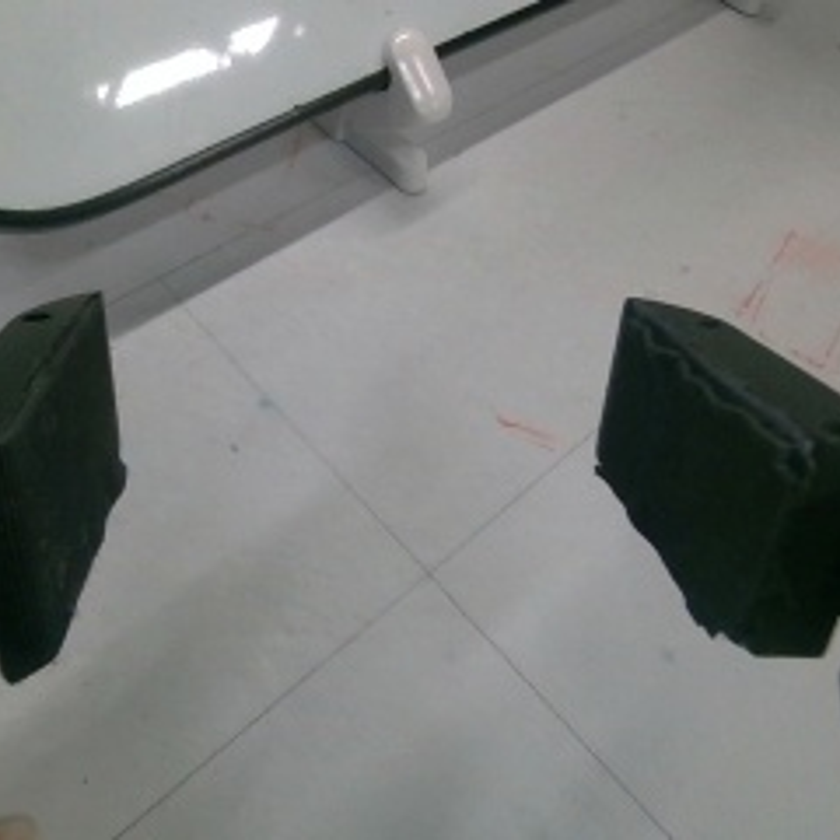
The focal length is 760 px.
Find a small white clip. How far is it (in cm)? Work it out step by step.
Pixel: (372, 127)
Opposite edges: (368, 158), (444, 71)
Size in the image = √((444 - 368)² + (158 - 71)²) = 116 px
Physical size ≈ 3.1 cm
Distance = focal length × physical size / size in the image = 760 × 3.1 / 116 = 20.3 cm
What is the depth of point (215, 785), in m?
0.123
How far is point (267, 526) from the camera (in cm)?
14.9
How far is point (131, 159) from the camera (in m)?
0.152
